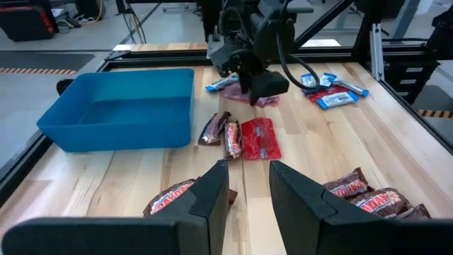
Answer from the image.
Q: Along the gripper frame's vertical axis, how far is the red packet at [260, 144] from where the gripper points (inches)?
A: 4.3 inches down
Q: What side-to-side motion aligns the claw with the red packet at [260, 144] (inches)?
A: 1.8 inches right
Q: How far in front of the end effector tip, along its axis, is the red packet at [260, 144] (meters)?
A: around 0.280 meters
